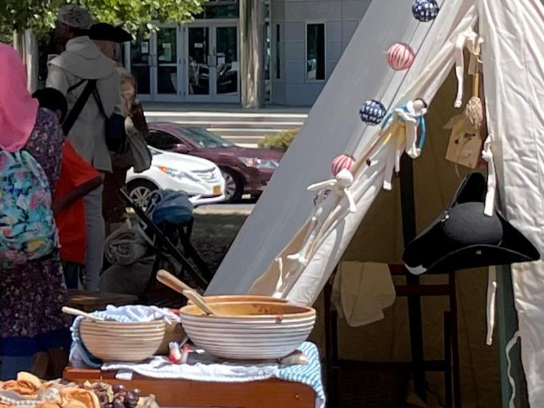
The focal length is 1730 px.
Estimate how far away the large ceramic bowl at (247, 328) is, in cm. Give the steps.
Opposite edges: (181, 324), (314, 324)
True span parallel to the image plane ≈ 37.6 cm
Apparent span = 314 - 181 = 133 px
Distance from the camera = focal length · true span / apparent span = 1730 · 37.6 / 133 = 489.1 cm
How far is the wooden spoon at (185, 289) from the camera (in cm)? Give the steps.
Opposite edges: (156, 272), (216, 313)
True span parallel to the image plane ≈ 20.5 cm
Apparent span = √((216 - 156)² + (313 - 272)²) = 73 px
Distance from the camera = focal length · true span / apparent span = 1730 · 20.5 / 73 = 485.8 cm
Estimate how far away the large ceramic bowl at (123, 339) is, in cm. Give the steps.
Opposite edges: (79, 338), (164, 342)
True span parallel to the image plane ≈ 24.0 cm
Apparent span = √((164 - 79)² + (342 - 338)²) = 85 px
Distance from the camera = focal length · true span / apparent span = 1730 · 24.0 / 85 = 488.5 cm
